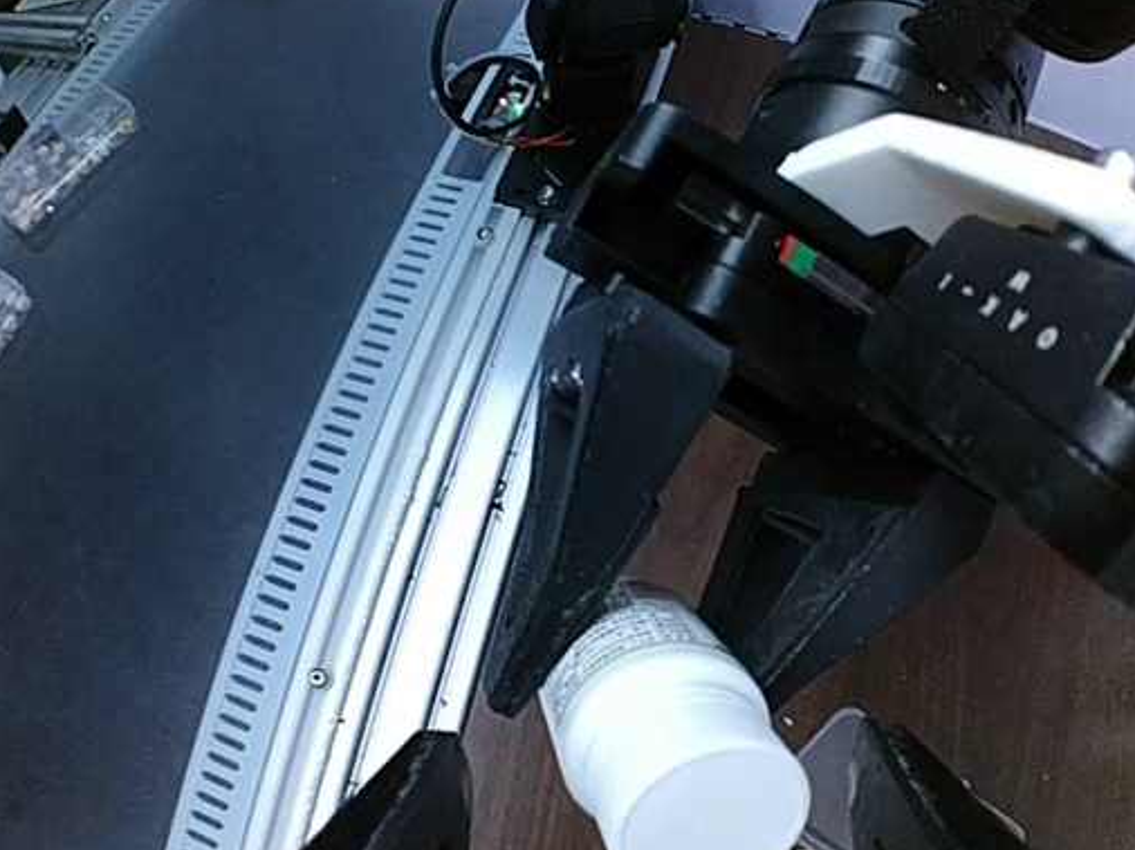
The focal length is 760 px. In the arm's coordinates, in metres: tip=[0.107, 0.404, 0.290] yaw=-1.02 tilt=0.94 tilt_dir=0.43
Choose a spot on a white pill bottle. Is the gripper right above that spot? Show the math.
White pill bottle: at (694, 792)
Going straight down, the gripper lands at: (660, 769)
Offset right in the image ≈ 0.003 m
Offset up in the image ≈ -0.003 m
Image right, in the arm's axes = (cos(yaw), sin(yaw)) = (cos(-1.02), sin(-1.02)) = (0.523, -0.852)
Image up, in the arm's axes = (-sin(yaw), cos(yaw)) = (0.852, 0.523)
Move = offset right × image right + offset up × image up = 0.003 × (0.523, -0.852) + (-0.003) × (0.852, 0.523) = (-0.001, -0.004) m
Target = tip + move = (0.107, 0.404) + (-0.001, -0.004) = (0.106, 0.400) m
Distance to move = √((-0.001)² + (-0.004)²) = 0.004 m
Lined up (within 0.02 m)? 0.004 < 0.02, so yes
